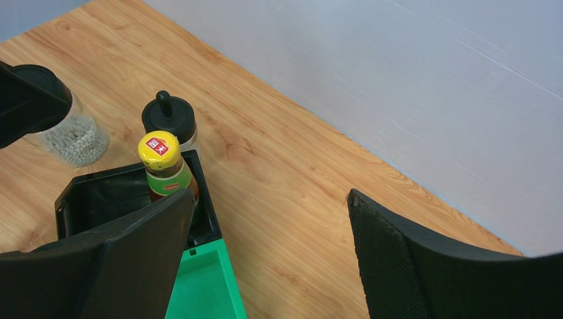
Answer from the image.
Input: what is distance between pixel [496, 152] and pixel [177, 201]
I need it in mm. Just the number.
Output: 420
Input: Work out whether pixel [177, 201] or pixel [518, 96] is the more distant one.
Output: pixel [518, 96]
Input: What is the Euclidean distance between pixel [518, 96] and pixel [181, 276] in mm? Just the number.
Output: 454
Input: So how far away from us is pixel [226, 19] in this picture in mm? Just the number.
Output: 495
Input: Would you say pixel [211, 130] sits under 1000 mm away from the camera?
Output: Yes.
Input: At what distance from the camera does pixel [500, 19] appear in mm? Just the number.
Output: 281
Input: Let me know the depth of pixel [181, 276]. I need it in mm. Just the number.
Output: 363
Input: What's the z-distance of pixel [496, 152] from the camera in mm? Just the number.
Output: 378
